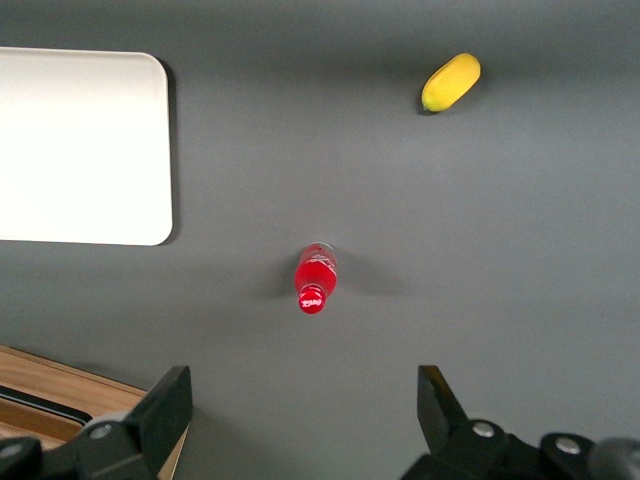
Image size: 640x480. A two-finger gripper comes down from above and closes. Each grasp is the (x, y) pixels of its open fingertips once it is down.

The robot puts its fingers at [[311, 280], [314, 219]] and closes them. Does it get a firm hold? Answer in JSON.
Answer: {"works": false, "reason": "finger_hits_object"}

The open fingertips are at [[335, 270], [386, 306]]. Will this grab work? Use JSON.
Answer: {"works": false, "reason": "misses"}

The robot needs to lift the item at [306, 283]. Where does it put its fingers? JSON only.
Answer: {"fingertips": [[288, 271], [341, 306]]}

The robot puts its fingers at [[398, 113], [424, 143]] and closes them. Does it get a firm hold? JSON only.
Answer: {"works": false, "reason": "misses"}

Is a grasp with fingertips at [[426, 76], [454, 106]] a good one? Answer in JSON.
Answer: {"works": true}

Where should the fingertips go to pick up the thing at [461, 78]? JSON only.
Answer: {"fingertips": [[432, 66], [463, 101]]}

